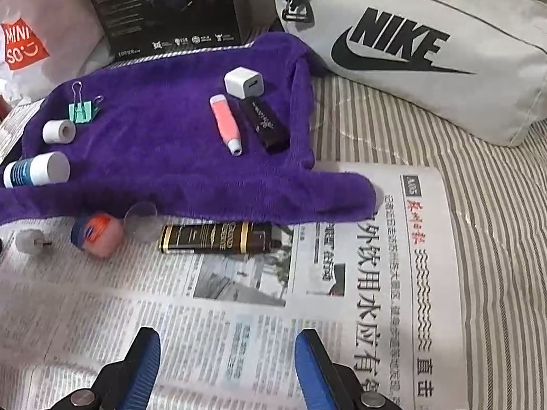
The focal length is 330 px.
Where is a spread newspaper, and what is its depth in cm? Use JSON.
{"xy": [274, 295], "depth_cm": 20.1}
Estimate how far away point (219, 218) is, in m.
0.231
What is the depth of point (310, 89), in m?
0.256
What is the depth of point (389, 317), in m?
0.176
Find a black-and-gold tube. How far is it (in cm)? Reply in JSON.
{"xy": [216, 237], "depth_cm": 22.0}
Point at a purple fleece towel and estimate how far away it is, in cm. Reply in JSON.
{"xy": [163, 159], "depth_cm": 28.2}
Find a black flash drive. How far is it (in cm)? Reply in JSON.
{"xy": [266, 123], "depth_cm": 26.3}
